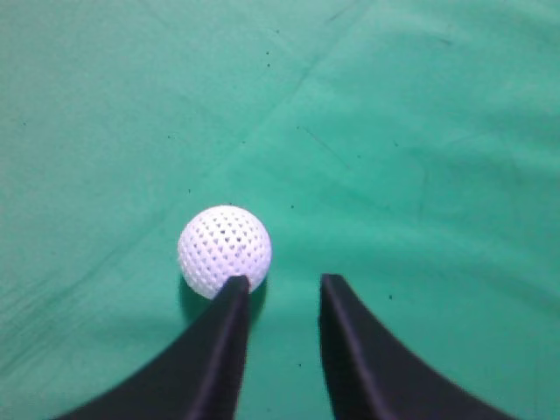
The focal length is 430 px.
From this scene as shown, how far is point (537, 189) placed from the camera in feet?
0.697

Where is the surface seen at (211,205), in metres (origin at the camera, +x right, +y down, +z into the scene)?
(-0.033, 0.005, 0.205)

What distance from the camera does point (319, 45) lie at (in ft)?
0.709

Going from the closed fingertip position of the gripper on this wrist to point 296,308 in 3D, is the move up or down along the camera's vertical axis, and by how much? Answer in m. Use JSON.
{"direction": "down", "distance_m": 0.021}

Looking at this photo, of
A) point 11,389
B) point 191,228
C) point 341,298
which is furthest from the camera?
point 11,389

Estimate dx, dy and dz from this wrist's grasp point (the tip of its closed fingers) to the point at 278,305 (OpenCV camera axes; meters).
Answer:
(-0.003, 0.020, 0.081)

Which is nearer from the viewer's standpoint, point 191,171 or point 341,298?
point 341,298

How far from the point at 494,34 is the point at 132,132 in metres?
0.187

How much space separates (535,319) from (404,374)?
0.554 ft

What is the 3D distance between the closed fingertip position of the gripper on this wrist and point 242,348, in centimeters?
2.0

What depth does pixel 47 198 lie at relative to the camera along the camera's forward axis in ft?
0.665

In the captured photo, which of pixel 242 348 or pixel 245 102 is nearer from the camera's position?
pixel 242 348

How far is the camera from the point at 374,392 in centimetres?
6.8

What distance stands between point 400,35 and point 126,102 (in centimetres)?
14.0

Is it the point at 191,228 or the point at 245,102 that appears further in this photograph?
the point at 245,102

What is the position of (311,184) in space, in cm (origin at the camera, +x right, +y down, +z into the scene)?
(1.5, -0.5, 20.8)

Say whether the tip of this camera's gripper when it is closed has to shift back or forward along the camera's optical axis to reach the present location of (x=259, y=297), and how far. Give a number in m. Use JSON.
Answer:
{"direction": "forward", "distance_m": 0.081}

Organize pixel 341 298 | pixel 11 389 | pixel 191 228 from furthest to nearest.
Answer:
pixel 11 389 > pixel 191 228 > pixel 341 298

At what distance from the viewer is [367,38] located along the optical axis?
0.217m

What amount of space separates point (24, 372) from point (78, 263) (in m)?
0.052

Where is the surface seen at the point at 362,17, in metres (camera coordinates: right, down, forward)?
(0.042, -0.089, 0.218)

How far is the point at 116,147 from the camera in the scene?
0.206m

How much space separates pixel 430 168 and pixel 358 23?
0.267 ft

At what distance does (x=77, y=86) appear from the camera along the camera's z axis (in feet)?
0.685

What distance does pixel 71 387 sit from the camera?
0.194m

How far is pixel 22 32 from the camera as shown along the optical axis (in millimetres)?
211

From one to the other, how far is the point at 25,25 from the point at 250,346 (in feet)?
0.618
